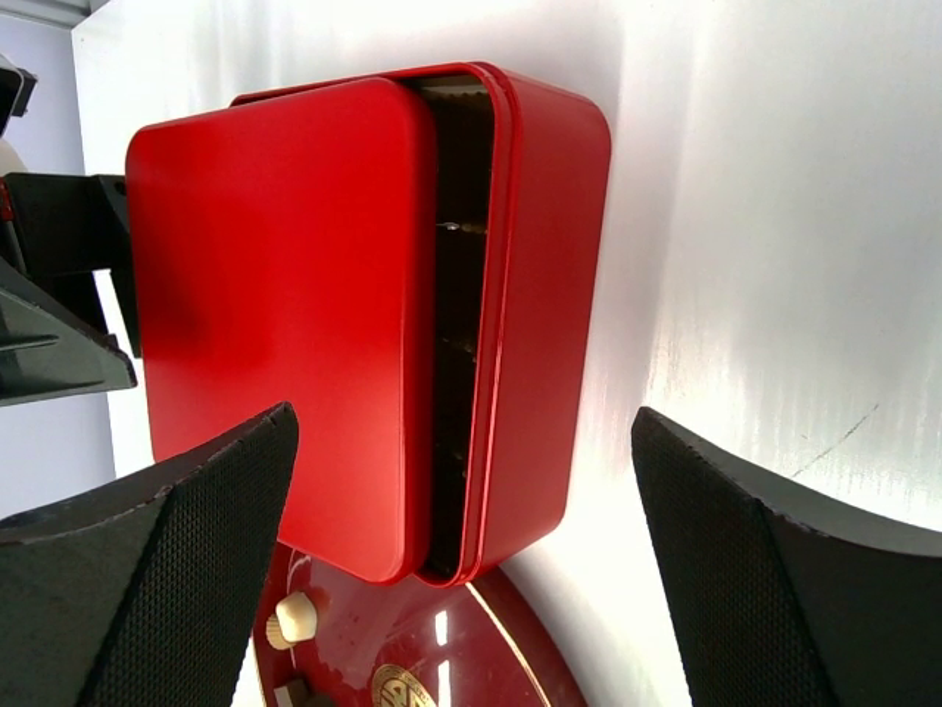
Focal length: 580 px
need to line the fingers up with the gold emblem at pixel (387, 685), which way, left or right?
left
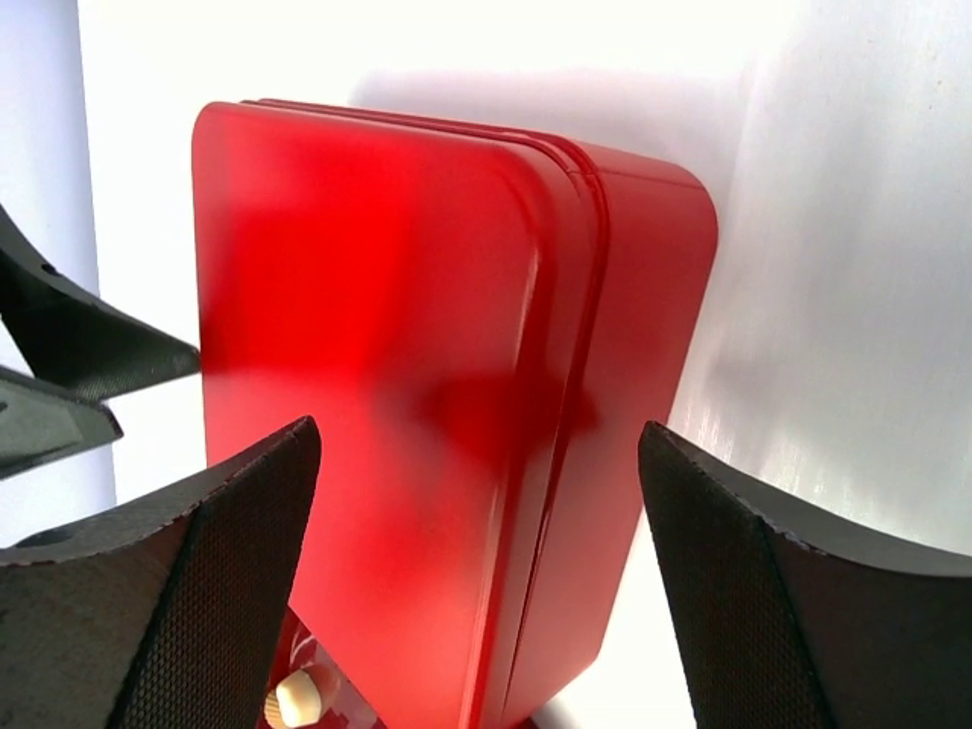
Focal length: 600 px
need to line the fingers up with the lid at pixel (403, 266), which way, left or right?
left
